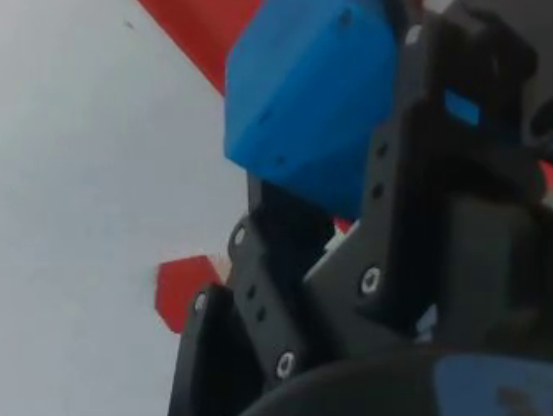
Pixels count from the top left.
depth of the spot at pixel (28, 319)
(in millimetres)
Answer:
602 mm.
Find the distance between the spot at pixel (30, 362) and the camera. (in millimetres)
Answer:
635 mm.
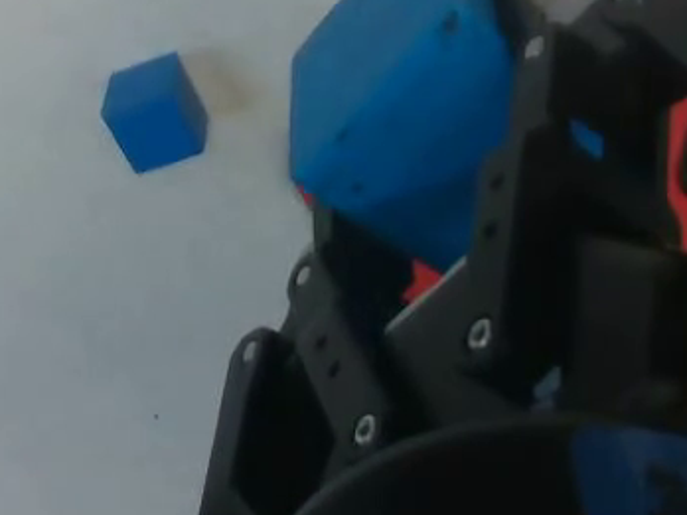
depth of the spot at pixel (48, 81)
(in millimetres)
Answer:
454 mm.
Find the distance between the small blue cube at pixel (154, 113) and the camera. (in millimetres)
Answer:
428 mm.
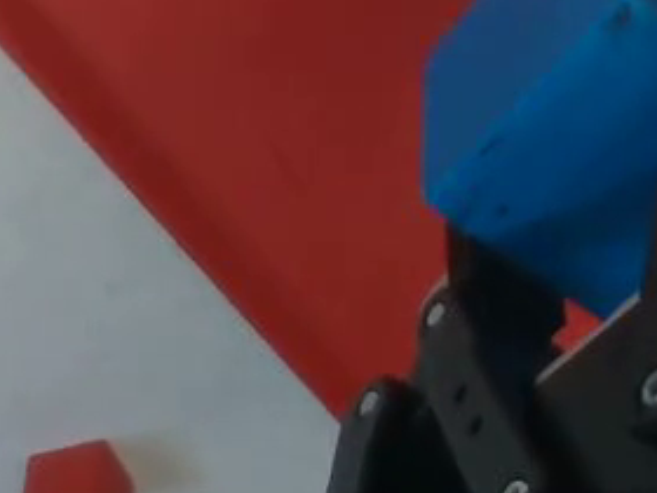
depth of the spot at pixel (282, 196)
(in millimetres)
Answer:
431 mm.
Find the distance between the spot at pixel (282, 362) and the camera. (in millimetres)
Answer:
481 mm.
